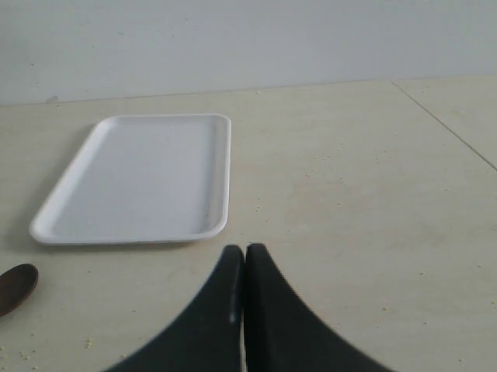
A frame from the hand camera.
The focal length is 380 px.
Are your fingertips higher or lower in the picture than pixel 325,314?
The fingertips are higher in the picture.

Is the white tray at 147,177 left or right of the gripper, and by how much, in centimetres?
11.4 cm to the left.

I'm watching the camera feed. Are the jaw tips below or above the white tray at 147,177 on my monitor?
In the picture, the jaw tips are below the white tray at 147,177.

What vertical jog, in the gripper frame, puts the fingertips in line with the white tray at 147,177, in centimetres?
The gripper should go 9.7 cm down.

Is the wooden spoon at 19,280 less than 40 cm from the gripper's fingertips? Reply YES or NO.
YES

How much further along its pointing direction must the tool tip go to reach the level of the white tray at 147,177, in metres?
It's 0.326 m.

